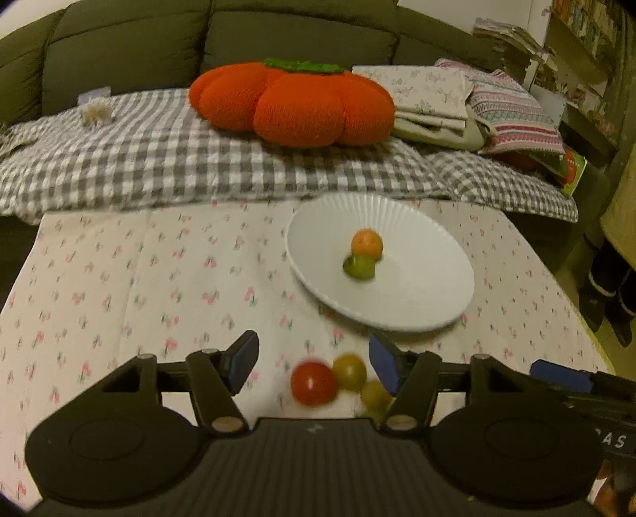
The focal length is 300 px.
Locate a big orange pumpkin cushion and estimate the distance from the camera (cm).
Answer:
[294, 103], 35.1 cm

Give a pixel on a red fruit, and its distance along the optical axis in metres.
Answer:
(313, 383), 0.203 metres

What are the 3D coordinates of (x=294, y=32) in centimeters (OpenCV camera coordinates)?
(-5.9, -68.7, 66.2)

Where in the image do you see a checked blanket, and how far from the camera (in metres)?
(159,159), 0.350 metres

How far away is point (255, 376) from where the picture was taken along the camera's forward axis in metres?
0.227

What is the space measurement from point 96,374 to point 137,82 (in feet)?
2.658

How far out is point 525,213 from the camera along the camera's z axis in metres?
0.569

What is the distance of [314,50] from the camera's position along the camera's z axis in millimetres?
696

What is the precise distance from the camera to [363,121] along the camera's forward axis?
15.55 inches

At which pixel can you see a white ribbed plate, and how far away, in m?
[417,294], 0.303 m

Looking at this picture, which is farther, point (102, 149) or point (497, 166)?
point (497, 166)

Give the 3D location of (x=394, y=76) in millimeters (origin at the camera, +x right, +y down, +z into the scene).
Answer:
(207, -492, 628)

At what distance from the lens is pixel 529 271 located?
0.384m

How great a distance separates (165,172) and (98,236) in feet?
0.409

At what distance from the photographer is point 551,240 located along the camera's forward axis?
2.291 feet

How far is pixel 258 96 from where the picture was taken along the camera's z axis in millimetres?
354

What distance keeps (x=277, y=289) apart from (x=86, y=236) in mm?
266

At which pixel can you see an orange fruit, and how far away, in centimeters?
(367, 243), 32.3 centimeters

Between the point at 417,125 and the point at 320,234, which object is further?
the point at 417,125

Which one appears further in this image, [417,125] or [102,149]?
[417,125]

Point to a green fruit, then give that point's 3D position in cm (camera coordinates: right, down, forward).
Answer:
[359, 267], at (4.7, -0.1, 30.8)

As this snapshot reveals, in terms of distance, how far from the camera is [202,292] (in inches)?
10.92

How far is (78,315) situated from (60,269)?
0.285ft
